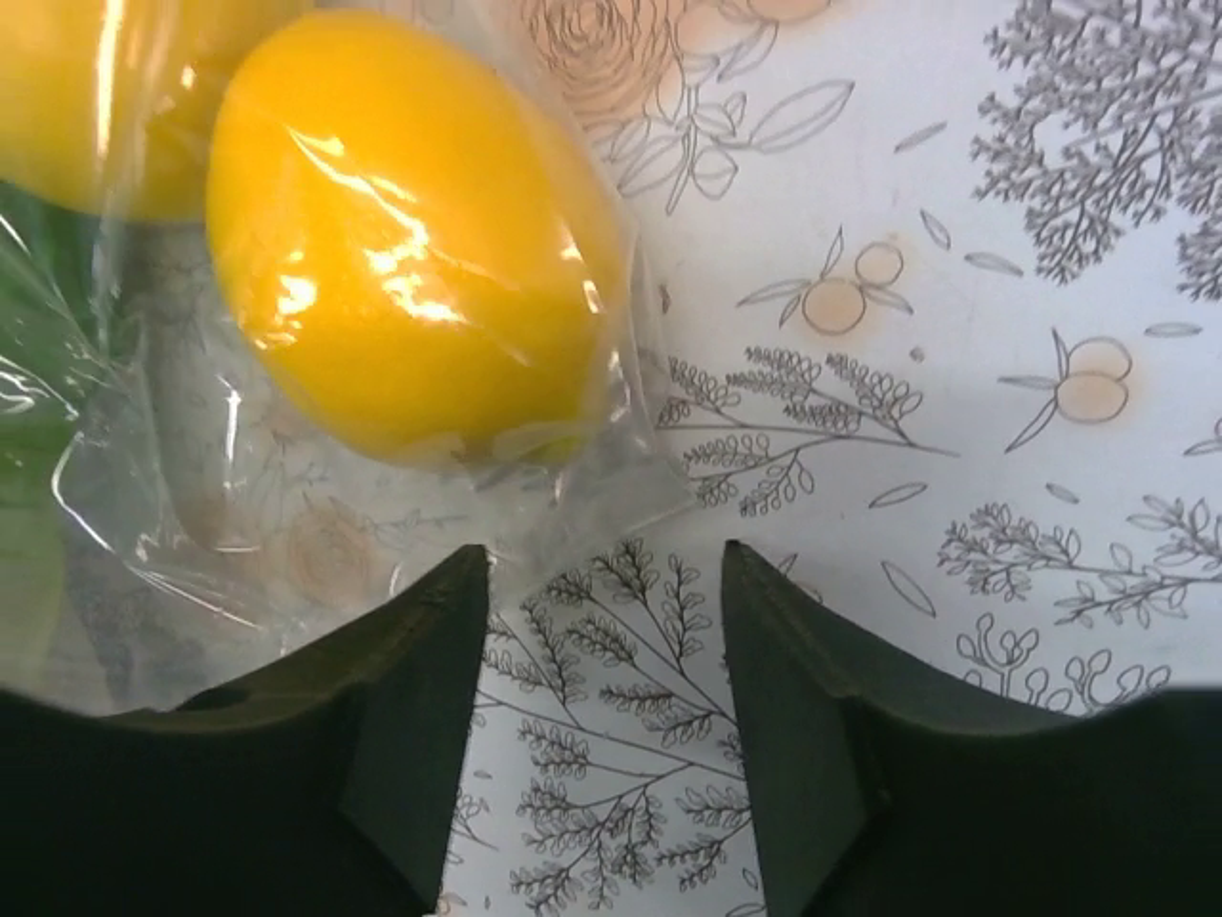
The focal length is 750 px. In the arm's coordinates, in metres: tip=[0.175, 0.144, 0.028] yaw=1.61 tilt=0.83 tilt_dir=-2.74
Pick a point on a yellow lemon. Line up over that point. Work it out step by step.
Yellow lemon: pixel (417, 237)
Where the gripper would land: (634, 545)
Error right in the picture ≈ -0.010 m
Error up in the picture ≈ 0.056 m
Picture right, in the arm's axes = (cos(yaw), sin(yaw)) = (cos(1.61), sin(1.61)) = (-0.039, 0.999)
Picture up, in the arm's axes = (-sin(yaw), cos(yaw)) = (-0.999, -0.039)
Move = error right · picture right + error up · picture up = -0.010 · (-0.039, 0.999) + 0.056 · (-0.999, -0.039) = (-0.056, -0.012) m
Goal = tip + move = (0.175, 0.144) + (-0.056, -0.012) = (0.119, 0.132) m
Length of the move = √((-0.056)² + (-0.012)²) = 0.057 m
Lined up already (within 0.02 m)? 0.057 ≥ 0.02, so no
